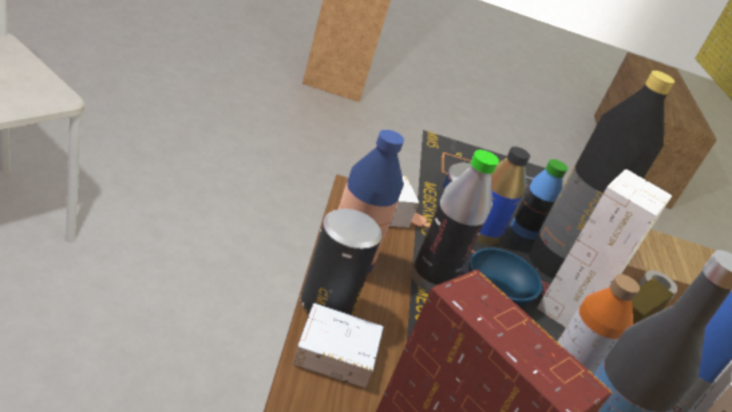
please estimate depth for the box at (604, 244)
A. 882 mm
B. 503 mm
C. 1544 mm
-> A. 882 mm
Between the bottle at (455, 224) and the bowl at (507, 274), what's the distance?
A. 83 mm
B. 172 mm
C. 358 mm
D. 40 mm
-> B. 172 mm
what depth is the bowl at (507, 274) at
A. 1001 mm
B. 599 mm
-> A. 1001 mm
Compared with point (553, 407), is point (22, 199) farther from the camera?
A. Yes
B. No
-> A. Yes
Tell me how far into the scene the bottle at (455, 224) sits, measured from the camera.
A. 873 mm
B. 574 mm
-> A. 873 mm
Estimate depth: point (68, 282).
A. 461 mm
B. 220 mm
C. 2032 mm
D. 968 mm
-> C. 2032 mm
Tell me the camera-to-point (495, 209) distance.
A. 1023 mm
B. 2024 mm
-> A. 1023 mm
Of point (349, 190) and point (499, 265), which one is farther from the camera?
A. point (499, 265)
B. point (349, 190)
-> A. point (499, 265)
